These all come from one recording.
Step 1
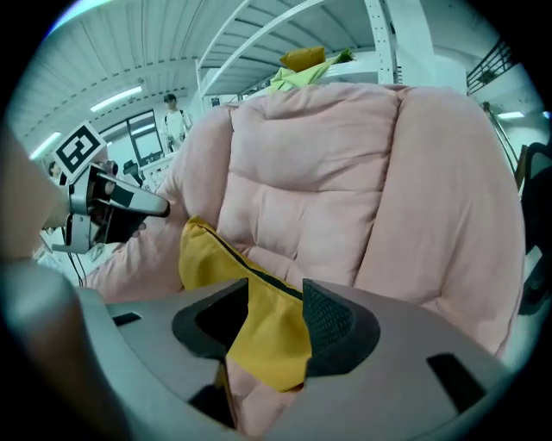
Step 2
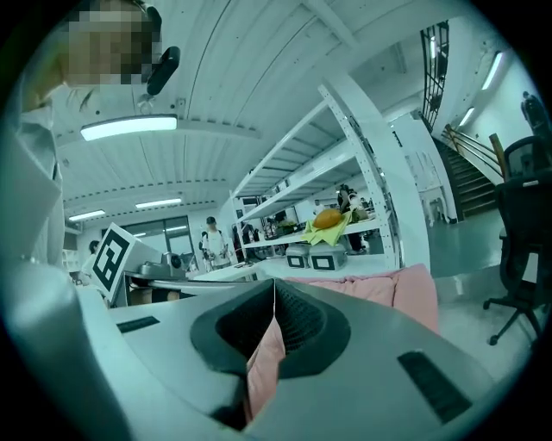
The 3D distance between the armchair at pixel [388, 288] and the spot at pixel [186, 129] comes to 239.3 cm.
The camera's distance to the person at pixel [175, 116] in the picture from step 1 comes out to 128.2 cm.
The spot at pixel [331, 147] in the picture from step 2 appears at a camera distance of 126.5 cm.
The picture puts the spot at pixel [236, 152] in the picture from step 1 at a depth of 27.8 cm.
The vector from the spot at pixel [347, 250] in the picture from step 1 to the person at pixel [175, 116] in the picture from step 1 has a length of 240.3 cm.
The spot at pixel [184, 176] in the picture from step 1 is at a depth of 28.1 cm.
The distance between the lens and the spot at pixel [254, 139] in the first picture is 24.5 cm.
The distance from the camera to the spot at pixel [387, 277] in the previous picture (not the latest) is 11.1 cm.
